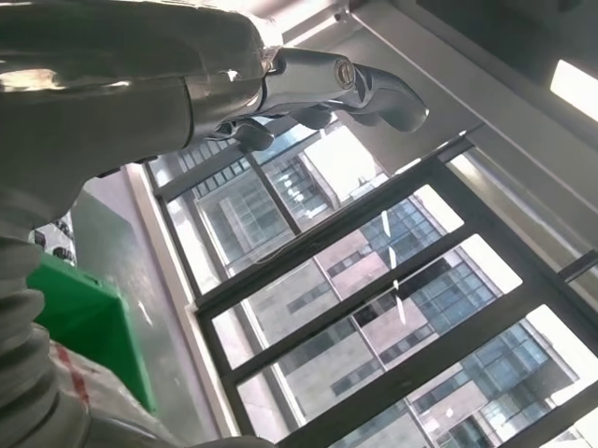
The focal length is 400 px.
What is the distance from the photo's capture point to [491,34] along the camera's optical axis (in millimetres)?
2977

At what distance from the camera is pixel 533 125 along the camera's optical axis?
2660 mm

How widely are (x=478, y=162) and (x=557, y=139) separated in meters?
0.548

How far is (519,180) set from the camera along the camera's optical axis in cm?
273.5

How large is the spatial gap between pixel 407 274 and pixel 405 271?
0.032 metres

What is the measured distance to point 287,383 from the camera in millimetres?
2728

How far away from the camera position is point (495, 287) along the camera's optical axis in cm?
254.5

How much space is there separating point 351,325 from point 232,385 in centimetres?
91.8

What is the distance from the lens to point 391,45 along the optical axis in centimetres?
339.5

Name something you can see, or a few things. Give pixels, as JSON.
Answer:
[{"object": "box", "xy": [93, 318]}]

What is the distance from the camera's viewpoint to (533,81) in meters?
2.715

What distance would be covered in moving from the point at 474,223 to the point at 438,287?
51.7cm

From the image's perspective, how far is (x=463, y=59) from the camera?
307.7 centimetres

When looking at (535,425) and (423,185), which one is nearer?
(535,425)

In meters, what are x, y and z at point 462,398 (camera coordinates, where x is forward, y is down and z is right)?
(2.324, 1.032, 0.971)

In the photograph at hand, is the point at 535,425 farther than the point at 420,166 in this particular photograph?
No

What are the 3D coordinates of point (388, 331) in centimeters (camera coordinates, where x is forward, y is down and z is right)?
(266.0, 72.2, 59.8)
